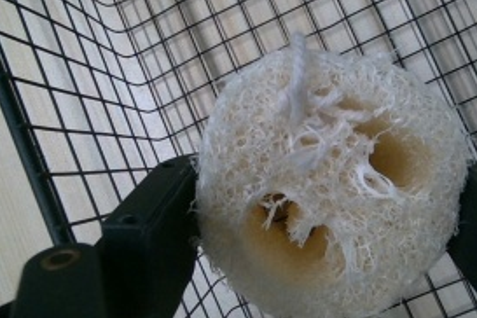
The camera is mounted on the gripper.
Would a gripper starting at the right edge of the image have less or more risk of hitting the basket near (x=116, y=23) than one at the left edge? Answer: Less
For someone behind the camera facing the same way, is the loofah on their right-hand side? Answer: Yes
